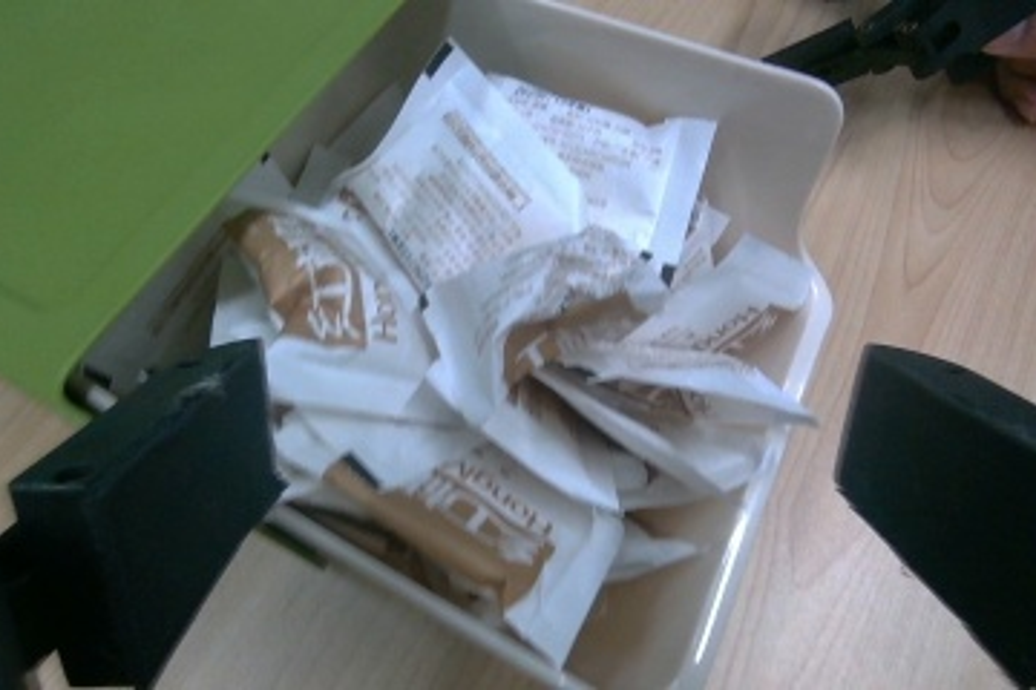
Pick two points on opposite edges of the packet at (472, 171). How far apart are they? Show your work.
Real size ~ 4.5 cm
Endpoints: (392, 244), (525, 125)
Size in the image = sqrt((525 - 392)**2 + (244 - 125)**2) = 178 px
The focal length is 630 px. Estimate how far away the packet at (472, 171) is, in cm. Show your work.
Depth = focal length * real size / size in the image = 630 * 4.5 / 178 = 15.9 cm
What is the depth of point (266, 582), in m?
0.21
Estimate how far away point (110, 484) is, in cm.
5.9
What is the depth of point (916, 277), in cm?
24.0
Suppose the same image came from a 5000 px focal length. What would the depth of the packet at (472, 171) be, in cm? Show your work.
Depth = focal length * real size / size in the image = 5000 * 4.5 / 178 = 126.4 cm
